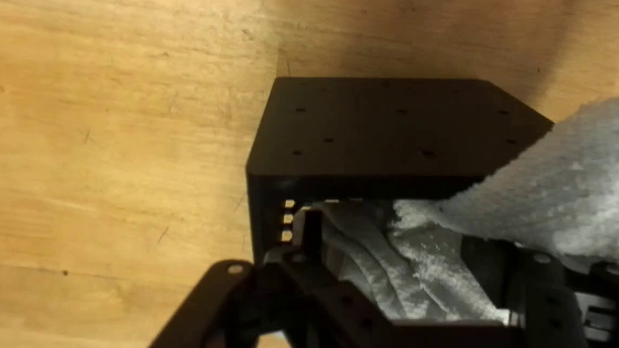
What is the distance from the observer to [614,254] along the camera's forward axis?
0.376 feet

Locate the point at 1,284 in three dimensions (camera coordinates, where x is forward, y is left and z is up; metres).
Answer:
(0.336, 0.256, -0.092)

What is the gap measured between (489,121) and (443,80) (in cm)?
7.2

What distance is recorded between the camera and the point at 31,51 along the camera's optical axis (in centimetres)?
24.6

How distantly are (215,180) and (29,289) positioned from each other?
0.645ft

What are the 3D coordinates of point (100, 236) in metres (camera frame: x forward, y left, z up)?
(0.312, 0.162, -0.049)

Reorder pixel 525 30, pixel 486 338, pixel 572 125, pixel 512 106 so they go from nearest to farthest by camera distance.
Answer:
1. pixel 486 338
2. pixel 572 125
3. pixel 512 106
4. pixel 525 30

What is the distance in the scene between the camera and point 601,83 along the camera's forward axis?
0.25 m

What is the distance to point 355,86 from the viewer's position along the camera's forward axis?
0.23 metres

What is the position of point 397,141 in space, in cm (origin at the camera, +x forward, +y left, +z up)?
(16.0, -3.6, 1.3)

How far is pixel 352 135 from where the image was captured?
16.5 cm

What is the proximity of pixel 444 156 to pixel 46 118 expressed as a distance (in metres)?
0.26

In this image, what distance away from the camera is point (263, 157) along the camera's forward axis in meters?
0.15

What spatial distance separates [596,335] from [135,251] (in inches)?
11.96

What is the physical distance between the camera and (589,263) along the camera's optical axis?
11.9 centimetres

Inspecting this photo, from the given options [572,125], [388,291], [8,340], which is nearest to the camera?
[572,125]

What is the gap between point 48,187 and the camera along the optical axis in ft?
0.96

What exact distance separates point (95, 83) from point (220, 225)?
0.13 m

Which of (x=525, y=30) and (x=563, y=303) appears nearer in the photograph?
(x=563, y=303)

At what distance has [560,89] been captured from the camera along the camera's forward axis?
0.830 ft

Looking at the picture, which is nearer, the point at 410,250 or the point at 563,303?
the point at 563,303

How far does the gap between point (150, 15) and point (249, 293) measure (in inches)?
7.62

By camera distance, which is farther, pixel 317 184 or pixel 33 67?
pixel 33 67
